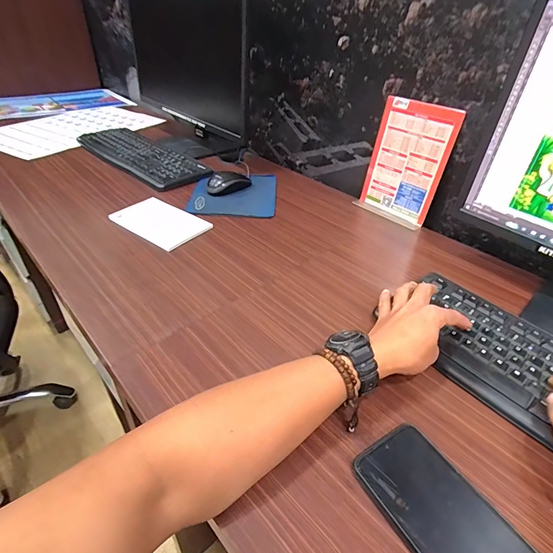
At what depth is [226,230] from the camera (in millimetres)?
663

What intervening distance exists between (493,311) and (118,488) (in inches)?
18.82

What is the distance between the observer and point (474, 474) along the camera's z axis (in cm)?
33.4

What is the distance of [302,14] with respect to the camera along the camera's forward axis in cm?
75.6

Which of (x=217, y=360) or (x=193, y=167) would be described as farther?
(x=193, y=167)

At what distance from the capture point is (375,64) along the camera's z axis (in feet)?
2.228

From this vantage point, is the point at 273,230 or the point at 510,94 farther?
the point at 273,230

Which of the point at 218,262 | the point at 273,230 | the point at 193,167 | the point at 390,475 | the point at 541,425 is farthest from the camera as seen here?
the point at 193,167

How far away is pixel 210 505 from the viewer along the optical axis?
27.7cm

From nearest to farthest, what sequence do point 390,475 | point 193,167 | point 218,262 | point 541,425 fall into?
point 390,475 → point 541,425 → point 218,262 → point 193,167

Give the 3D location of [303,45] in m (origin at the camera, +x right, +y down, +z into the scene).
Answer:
(0.059, -0.514, 0.784)

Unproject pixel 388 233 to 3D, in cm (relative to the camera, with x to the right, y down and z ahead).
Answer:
(22.4, -8.6, 70.7)

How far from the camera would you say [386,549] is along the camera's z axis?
0.922 ft

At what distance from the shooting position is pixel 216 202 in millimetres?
758

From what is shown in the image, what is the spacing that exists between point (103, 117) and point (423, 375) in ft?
4.299

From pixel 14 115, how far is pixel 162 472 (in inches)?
64.08

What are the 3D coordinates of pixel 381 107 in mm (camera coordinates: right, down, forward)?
(208, -335, 699)

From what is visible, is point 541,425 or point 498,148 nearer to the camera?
point 541,425

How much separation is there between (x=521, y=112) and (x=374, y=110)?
306 millimetres

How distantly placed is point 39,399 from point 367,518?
4.249 ft

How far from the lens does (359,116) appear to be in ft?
2.444

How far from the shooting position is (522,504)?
314mm

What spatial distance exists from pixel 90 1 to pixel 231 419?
6.030ft
